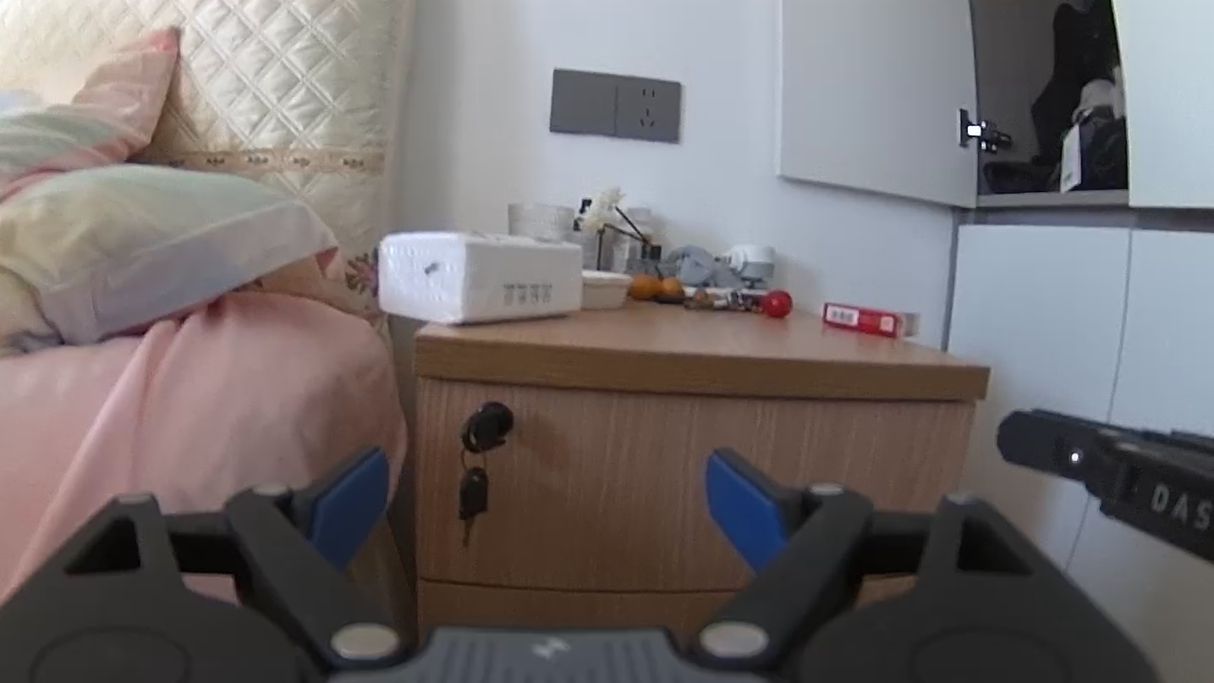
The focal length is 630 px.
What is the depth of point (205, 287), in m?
0.388
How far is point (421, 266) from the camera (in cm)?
41.4
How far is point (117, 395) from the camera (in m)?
0.232
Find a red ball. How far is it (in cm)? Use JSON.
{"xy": [777, 303], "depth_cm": 60.1}
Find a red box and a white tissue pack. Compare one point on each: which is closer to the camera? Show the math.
Red box: pixel (870, 320), depth ~ 52.1 cm
White tissue pack: pixel (480, 278), depth ~ 40.5 cm
Depths: 40.5 < 52.1
Answer: white tissue pack
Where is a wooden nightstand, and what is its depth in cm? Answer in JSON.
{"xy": [688, 366], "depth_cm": 36.4}
